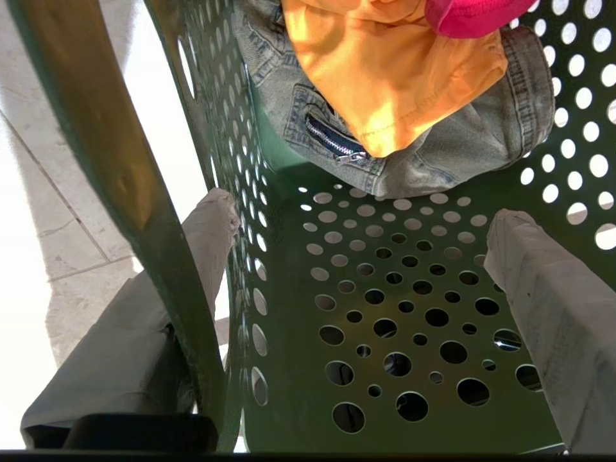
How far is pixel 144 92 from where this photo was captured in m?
0.409

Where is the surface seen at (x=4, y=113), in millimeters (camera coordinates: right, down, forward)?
(-280, -109, 392)

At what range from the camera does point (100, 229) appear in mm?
479

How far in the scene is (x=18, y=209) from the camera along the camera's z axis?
44.4 centimetres

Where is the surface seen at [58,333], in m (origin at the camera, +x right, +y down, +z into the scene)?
(-0.323, 0.133, 0.543)

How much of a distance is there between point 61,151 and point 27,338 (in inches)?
10.60

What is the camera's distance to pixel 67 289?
512mm

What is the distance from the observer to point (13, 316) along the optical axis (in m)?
0.512

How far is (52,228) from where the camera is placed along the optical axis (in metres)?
0.465

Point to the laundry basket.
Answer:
(108, 160)

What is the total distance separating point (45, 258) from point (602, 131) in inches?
21.33

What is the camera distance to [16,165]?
0.419 m

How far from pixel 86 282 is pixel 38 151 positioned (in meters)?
0.170

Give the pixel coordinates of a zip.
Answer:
(333, 140)

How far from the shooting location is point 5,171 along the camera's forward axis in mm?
421

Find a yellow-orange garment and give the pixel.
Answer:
(389, 70)
